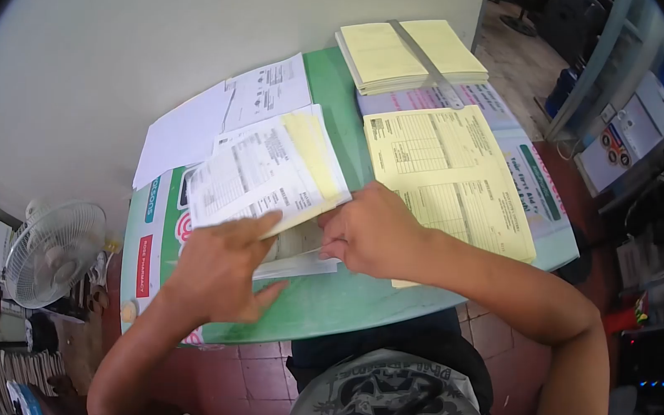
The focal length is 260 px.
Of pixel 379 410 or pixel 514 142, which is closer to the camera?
pixel 379 410

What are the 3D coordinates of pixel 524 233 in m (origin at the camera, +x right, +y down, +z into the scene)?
(0.269, 0.031, 0.281)

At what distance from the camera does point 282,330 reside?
0.311m

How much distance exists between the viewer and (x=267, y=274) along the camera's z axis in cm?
33.2

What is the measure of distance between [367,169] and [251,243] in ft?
0.739

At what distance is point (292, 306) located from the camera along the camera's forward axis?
0.322 m

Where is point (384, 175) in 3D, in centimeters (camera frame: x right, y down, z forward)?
(7.4, -4.6, 36.0)

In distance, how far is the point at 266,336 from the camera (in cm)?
31.0

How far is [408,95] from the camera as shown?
0.451 metres

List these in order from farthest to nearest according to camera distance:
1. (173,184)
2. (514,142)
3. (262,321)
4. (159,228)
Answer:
(173,184) > (159,228) > (514,142) > (262,321)

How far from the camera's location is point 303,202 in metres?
0.353

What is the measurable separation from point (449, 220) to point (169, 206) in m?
0.498

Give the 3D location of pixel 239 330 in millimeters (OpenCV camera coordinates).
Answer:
(-134, 175, 318)

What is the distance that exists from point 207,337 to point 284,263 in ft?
0.582

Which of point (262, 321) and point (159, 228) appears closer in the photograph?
point (262, 321)

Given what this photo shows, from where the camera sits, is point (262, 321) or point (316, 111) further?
point (316, 111)

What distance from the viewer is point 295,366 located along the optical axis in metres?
0.466

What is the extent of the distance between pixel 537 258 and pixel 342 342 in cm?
37.3

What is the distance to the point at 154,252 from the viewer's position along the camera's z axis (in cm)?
39.7

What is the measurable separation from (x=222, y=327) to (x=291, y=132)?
329 millimetres

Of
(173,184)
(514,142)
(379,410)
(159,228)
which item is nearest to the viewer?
(379,410)

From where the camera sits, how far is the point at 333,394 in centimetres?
28.4

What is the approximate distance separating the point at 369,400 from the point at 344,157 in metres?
0.359
